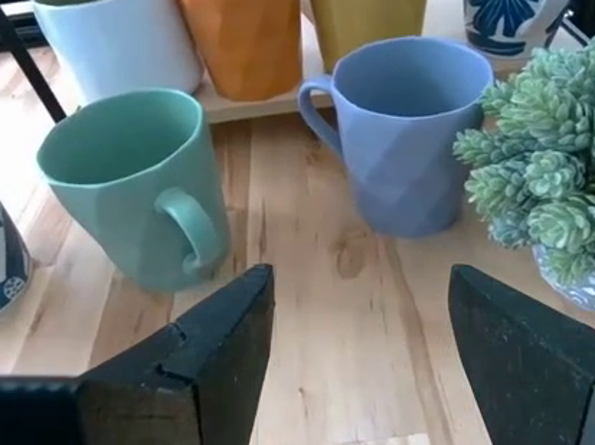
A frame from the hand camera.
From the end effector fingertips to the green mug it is 0.230 metres.
